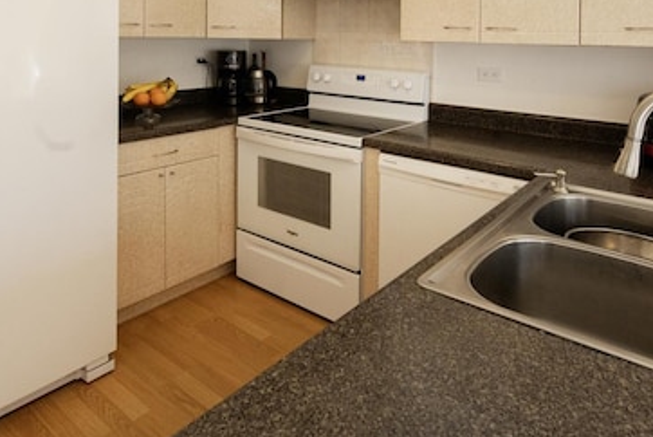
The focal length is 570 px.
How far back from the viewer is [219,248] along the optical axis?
3165mm

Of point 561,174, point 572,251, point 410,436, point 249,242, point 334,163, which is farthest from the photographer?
point 249,242

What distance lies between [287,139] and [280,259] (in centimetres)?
63

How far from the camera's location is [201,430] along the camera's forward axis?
2.20ft

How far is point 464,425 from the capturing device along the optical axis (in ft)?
2.22

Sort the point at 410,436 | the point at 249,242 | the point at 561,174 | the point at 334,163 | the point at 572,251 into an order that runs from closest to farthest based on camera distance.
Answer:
the point at 410,436 < the point at 572,251 < the point at 561,174 < the point at 334,163 < the point at 249,242

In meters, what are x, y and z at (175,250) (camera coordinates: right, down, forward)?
(-0.76, 0.16, 2.92)

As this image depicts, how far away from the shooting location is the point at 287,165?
2873 mm

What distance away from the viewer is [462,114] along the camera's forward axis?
2895 millimetres

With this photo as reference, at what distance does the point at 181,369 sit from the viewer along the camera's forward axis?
96.9 inches

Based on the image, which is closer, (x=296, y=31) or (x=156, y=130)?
(x=156, y=130)

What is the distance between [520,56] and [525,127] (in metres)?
0.34

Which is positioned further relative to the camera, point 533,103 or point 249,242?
point 249,242

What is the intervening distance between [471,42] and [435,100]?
48 cm

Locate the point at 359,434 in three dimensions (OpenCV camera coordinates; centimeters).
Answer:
(4, 25, 66)

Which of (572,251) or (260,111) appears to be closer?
(572,251)

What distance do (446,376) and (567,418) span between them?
156 mm

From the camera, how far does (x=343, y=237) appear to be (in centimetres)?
271

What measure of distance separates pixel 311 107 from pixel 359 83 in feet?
1.35

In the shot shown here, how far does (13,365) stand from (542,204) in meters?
1.83

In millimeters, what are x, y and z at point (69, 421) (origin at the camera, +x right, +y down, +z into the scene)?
(-931, 734, 2114)

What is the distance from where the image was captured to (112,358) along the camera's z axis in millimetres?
2457

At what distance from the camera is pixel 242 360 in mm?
2539
